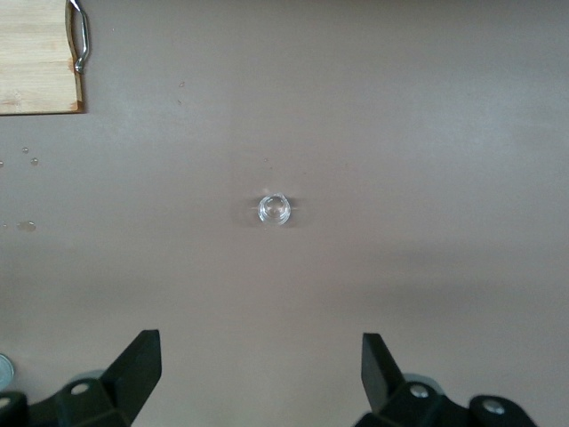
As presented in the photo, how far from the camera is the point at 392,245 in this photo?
1.913 feet

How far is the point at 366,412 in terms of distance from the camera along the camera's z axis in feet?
2.05

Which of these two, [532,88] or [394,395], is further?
[532,88]

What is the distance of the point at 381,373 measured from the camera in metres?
0.12

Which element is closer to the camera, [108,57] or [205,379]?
[108,57]

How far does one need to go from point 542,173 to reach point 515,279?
0.18 meters

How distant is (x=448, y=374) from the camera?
0.62 metres

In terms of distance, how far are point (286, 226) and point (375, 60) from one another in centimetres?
30.1

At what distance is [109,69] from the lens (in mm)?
542

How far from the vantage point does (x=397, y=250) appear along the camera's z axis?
1.917 feet

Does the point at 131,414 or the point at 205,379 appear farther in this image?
the point at 205,379

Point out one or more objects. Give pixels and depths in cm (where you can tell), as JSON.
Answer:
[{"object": "tiny clear glass cup", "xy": [274, 209]}, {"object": "wooden cutting board", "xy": [36, 58], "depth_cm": 52.3}]

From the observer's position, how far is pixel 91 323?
23.75 inches

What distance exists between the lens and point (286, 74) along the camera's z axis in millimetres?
543

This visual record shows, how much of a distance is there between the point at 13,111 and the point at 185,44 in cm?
28.9

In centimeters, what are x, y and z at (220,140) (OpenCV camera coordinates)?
(-10.8, -12.1, 55.8)

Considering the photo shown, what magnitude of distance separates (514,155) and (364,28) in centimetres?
32.0

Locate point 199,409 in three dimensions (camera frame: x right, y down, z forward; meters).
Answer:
(-0.160, 0.358, 0.628)
